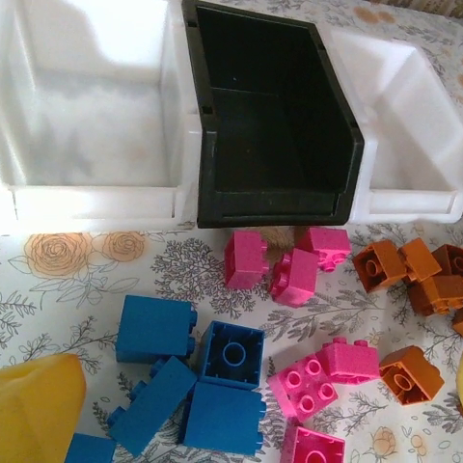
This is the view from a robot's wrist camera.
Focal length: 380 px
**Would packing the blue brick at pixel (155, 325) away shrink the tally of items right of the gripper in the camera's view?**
no

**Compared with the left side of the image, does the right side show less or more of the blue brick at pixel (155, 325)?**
less

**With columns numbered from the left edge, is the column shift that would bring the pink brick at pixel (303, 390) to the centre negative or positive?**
negative

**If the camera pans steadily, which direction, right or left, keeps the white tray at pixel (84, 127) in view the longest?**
left

